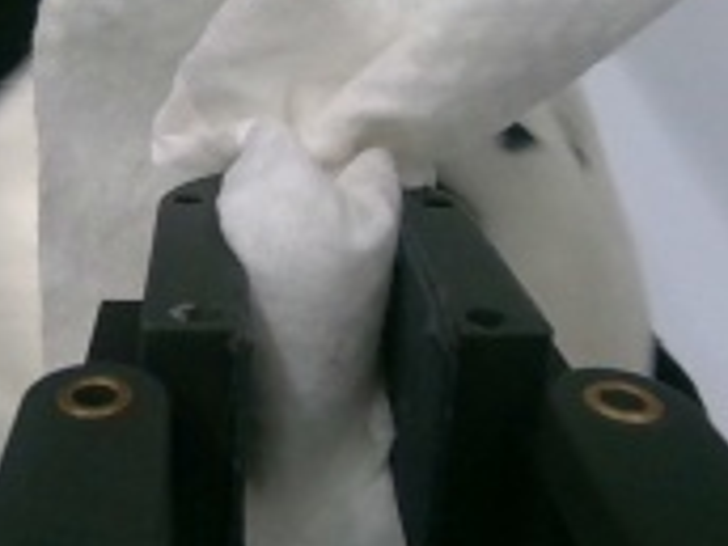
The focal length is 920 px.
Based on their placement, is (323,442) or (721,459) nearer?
(721,459)

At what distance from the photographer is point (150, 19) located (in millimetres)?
90

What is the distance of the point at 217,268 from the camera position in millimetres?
82

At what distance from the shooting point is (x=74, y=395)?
68mm

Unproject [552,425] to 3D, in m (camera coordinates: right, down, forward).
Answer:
(0.013, 0.011, 0.071)

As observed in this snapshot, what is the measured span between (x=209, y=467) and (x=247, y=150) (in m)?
0.032

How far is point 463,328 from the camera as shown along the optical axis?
75 millimetres

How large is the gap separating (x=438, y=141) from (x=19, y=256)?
5.8cm

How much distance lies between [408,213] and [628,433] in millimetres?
35

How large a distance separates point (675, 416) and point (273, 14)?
5.0 centimetres

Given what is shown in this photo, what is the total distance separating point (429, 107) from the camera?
9.2cm

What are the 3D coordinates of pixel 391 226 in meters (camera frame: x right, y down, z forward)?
(0.002, -0.005, 0.092)

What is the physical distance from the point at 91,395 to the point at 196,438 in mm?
11

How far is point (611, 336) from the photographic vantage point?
0.118 meters

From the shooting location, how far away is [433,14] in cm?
8.7

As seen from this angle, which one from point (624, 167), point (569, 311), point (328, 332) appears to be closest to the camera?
point (328, 332)

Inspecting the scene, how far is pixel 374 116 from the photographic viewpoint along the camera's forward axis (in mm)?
93

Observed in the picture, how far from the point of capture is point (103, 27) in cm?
9.0

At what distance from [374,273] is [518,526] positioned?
26mm

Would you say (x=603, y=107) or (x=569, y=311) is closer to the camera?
(x=569, y=311)

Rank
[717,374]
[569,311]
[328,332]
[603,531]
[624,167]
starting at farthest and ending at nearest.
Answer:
[624,167] > [717,374] > [569,311] > [328,332] > [603,531]

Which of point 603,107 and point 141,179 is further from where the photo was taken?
point 603,107

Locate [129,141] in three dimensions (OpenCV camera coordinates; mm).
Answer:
(-27, -15, 101)
